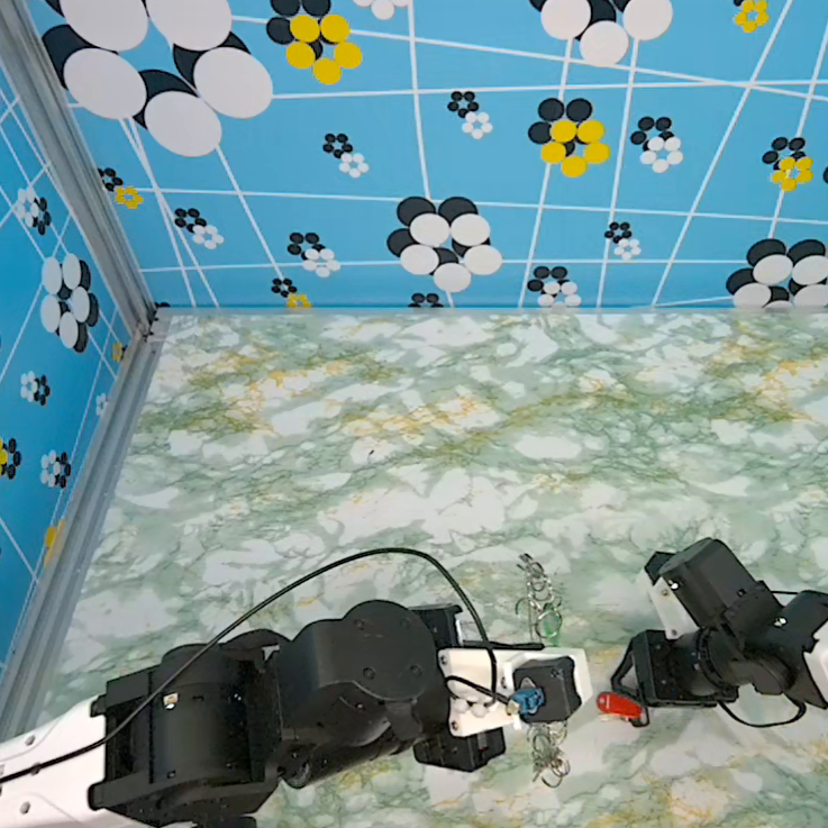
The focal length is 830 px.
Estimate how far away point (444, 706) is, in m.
0.51
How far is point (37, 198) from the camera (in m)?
1.00
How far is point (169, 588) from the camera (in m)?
0.95
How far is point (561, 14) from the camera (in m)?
0.93
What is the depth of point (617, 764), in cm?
83.2
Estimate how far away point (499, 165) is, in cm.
108.1
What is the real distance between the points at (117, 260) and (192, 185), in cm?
17.4
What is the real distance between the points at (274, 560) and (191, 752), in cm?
58.1
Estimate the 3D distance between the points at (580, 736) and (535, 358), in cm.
51.4
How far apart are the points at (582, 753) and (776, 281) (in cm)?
73.5
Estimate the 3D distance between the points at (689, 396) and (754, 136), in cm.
34.4
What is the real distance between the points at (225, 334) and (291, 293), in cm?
11.4
